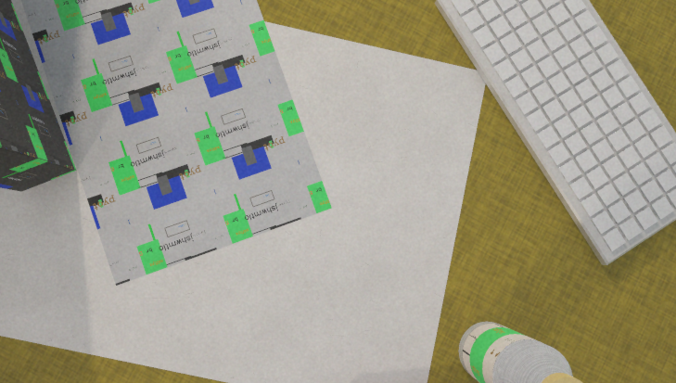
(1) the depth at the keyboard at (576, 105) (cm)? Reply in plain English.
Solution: Measured from the camera, the keyboard at (576, 105) is 54.9 centimeters away.
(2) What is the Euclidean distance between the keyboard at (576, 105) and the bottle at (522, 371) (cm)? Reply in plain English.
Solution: The real-world distance between the keyboard at (576, 105) and the bottle at (522, 371) is approximately 27.3 centimeters.
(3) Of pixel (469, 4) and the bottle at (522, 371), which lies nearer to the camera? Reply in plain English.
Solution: Depth-wise, of pixel (469, 4) and the bottle at (522, 371), the nearer is the bottle at (522, 371).
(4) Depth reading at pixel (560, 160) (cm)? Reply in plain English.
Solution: The z-distance from the camera to pixel (560, 160) is 54.3 centimeters.
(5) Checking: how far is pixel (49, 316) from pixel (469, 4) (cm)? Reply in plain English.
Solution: The Euclidean distance from pixel (49, 316) to pixel (469, 4) measures 48.7 centimeters.
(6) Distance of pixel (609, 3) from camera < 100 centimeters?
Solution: yes
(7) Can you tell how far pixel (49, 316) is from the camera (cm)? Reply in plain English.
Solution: The distance from the camera to pixel (49, 316) is 52.9 centimeters.
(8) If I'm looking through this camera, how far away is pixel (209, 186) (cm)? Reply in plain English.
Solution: Pixel (209, 186) has a depth from the camera of 54.5 centimeters.
